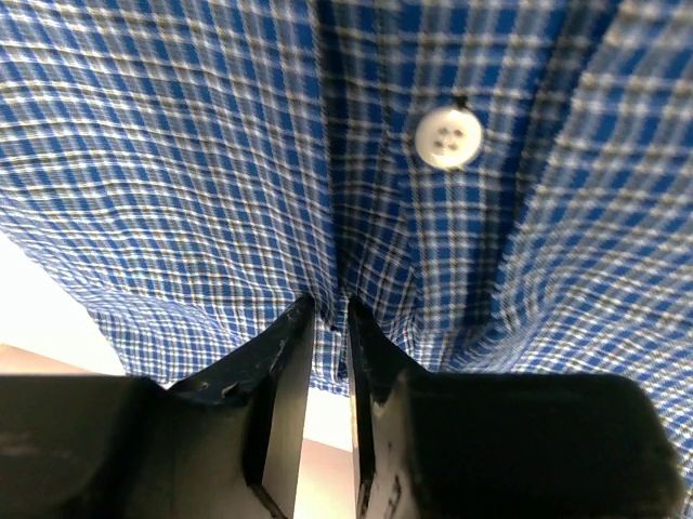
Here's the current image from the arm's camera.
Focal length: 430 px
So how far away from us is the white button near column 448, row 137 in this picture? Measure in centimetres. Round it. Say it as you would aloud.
Nine centimetres.
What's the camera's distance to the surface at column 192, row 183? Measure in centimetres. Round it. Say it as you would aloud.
Twelve centimetres.
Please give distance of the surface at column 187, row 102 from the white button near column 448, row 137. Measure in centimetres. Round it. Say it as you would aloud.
Six centimetres.
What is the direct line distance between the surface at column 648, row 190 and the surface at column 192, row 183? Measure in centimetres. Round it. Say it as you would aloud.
Eleven centimetres.
